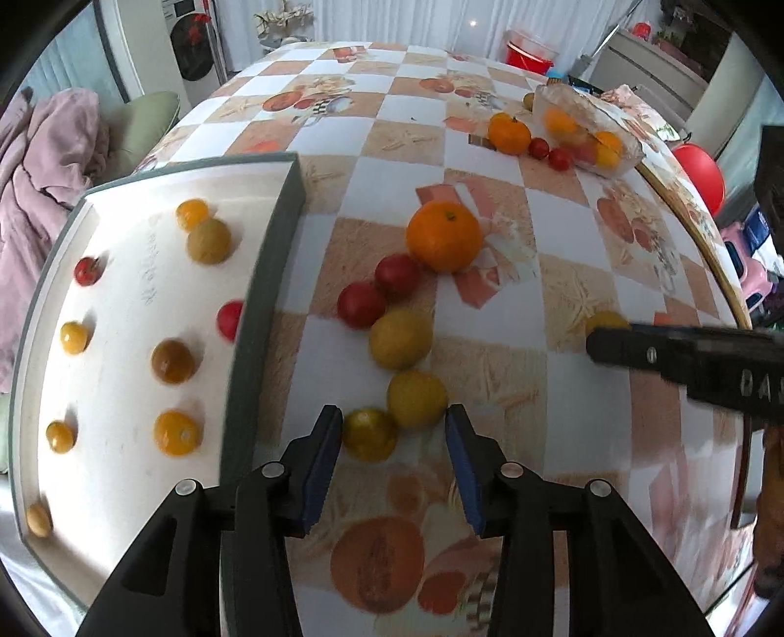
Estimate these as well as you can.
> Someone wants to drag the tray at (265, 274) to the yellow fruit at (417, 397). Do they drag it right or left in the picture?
right
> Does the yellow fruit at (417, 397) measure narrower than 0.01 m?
no
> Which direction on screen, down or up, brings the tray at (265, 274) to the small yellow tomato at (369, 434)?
down
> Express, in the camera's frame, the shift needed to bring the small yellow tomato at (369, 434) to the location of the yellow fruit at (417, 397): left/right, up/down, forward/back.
right 0.019 m, up 0.015 m, forward 0.002 m
